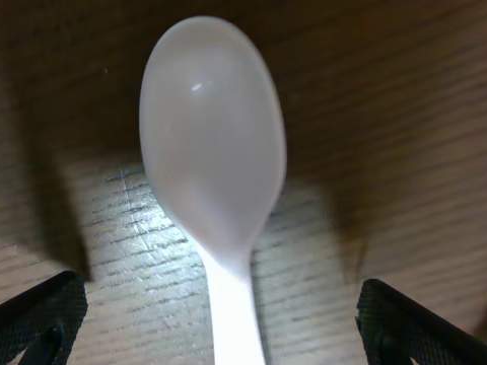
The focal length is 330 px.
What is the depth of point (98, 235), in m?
0.095
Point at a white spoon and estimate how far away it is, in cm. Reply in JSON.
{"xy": [209, 110], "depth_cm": 7.7}
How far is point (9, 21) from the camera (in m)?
0.072
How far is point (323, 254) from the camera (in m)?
0.100
